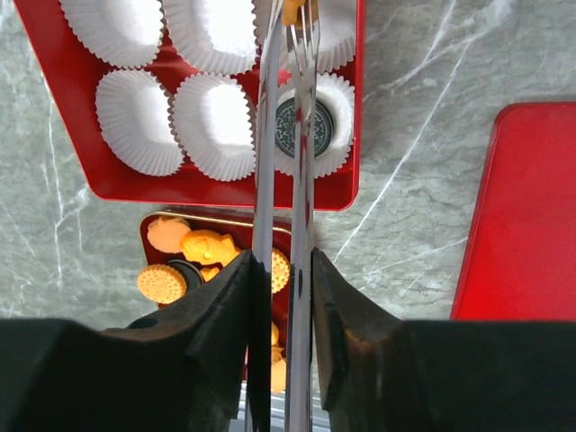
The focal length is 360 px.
Prompt: Down or up: in the picture, where is the orange flower cookie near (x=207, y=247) compared with the tray near (x=73, y=71)? Answer in JSON.
Response: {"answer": "down"}

Prompt: Along the horizontal axis, is the gripper to the left of the tray near (x=73, y=71)? Answer in JSON.
Response: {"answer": false}

Prompt: Considering only the image, should the orange flower cookie be slid left or right to align with the gripper? Answer in JSON.
Response: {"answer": "right"}

